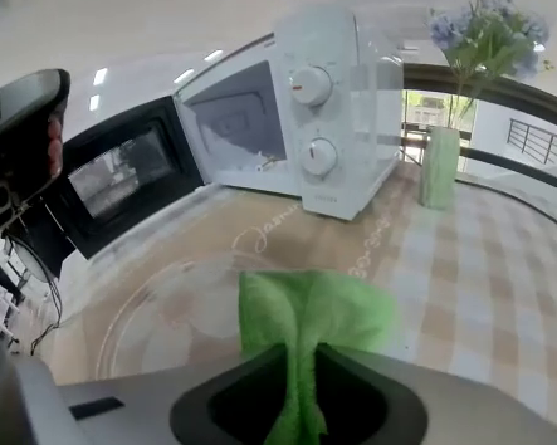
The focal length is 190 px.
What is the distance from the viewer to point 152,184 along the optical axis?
0.426m

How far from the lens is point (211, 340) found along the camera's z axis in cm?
15.3

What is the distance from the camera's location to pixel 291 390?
0.083 meters

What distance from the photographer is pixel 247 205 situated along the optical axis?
1.233ft

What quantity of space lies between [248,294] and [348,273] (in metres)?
0.114

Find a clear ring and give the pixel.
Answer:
[166,309]

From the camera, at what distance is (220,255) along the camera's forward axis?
258 millimetres

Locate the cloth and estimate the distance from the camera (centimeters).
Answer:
(316, 309), 10.6 centimeters

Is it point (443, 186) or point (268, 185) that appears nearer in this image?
point (443, 186)

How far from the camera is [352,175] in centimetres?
20.6

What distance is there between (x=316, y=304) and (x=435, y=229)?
0.730 ft

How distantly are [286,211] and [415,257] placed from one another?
0.209 metres

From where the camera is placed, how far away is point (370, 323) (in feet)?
0.341

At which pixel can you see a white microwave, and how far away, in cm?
(316, 108), 18.8 cm

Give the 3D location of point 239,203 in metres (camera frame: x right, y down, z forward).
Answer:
(-0.081, -0.041, 0.395)

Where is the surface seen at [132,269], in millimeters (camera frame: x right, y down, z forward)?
(-253, 72, 281)

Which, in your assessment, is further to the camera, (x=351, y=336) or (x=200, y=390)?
(x=351, y=336)

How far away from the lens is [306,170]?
0.242 m

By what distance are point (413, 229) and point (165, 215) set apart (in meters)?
0.502

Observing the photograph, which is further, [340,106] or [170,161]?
[170,161]
